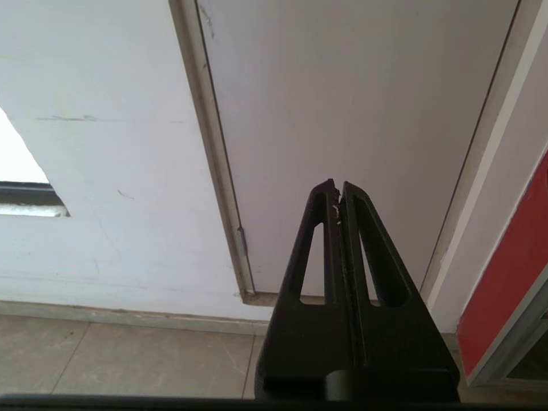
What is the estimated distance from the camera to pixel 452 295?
3.193ft

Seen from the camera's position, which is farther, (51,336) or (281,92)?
(51,336)

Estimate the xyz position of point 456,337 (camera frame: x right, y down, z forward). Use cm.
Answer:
(53.8, 39.0, 105.2)

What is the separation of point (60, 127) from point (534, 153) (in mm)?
936

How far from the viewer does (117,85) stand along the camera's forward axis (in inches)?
28.22

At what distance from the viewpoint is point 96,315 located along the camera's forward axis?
131.8 centimetres

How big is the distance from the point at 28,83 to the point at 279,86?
18.74 inches

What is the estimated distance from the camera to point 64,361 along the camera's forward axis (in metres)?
1.256

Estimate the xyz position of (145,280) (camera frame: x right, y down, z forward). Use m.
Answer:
(-0.379, 0.224, 1.147)

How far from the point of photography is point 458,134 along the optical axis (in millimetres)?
698

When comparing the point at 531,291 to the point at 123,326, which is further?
the point at 123,326

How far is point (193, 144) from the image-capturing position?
781 millimetres

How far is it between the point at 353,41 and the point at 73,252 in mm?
937

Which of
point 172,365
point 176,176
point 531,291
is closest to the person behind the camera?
point 531,291

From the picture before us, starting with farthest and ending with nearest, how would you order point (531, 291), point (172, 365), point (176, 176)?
point (172, 365)
point (176, 176)
point (531, 291)

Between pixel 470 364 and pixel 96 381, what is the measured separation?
110.5cm

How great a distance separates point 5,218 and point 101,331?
496 millimetres

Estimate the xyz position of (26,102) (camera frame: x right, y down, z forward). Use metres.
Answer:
(-0.483, -0.202, 0.776)

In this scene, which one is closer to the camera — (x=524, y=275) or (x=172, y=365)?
(x=524, y=275)

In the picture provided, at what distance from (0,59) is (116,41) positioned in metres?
0.236

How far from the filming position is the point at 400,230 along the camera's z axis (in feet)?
2.925

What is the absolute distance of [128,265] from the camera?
110.4 centimetres

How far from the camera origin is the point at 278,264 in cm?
104.9
